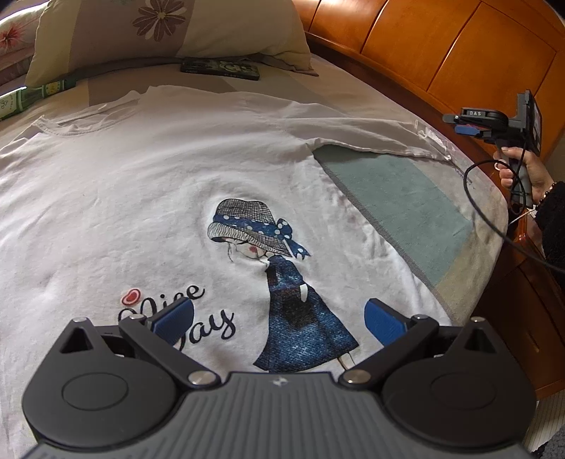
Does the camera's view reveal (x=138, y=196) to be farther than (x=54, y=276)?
Yes

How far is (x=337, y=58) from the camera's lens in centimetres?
73.6

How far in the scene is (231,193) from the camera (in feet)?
0.784

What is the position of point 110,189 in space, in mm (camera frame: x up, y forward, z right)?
(46, 206, -158)

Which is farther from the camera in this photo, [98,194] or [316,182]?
[316,182]

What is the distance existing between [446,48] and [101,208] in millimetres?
838

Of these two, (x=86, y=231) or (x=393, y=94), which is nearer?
(x=86, y=231)

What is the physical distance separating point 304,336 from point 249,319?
0.041 m

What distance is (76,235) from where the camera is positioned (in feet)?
0.556

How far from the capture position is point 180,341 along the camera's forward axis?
0.496 feet

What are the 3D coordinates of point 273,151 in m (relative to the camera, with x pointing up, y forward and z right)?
(0.100, 0.292, -0.007)

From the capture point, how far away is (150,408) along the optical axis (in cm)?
4.5

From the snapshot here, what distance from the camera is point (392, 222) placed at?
0.280m

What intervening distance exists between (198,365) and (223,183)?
0.200m

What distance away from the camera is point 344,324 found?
18.7cm

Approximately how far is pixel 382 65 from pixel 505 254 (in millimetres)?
629

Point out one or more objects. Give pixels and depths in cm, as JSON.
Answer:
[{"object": "hat", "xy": [246, 224], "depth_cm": 22.2}, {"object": "bed sheet", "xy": [406, 198], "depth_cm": 31.8}, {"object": "white T-shirt", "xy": [141, 184], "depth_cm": 21.8}]

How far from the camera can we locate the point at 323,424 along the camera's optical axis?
0.045 meters
